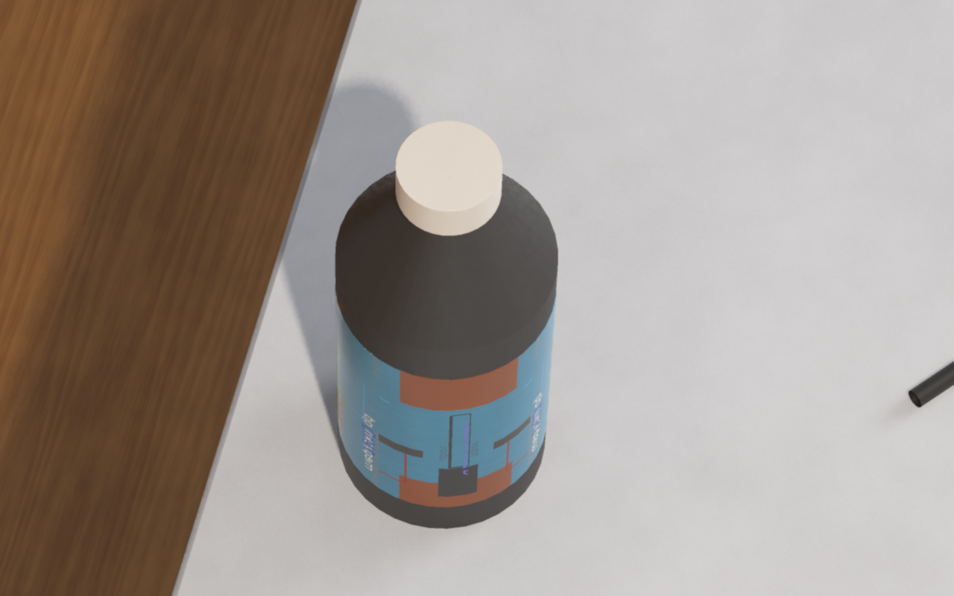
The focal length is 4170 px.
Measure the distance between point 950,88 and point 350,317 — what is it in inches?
10.53

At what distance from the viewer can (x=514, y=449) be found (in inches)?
49.93

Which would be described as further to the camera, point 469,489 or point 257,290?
point 257,290

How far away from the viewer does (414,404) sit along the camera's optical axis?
122.8 centimetres

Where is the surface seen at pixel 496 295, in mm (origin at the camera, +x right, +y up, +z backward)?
(6, 1, -1194)

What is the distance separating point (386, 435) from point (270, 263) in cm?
79.9

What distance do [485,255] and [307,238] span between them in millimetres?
171

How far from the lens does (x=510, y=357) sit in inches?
47.76

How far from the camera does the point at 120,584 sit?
1.958 metres

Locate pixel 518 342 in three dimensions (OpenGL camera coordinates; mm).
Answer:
(12, -13, -1209)

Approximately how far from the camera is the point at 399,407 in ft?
4.047

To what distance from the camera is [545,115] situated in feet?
4.504

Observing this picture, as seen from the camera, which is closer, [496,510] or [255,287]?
[496,510]

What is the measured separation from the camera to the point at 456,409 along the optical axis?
1.229 metres

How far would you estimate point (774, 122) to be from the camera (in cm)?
137.3

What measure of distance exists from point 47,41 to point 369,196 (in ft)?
3.018

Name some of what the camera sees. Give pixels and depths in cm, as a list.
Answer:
- bottle [444,332]: 119.5 cm

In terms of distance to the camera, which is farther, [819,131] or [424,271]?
[819,131]
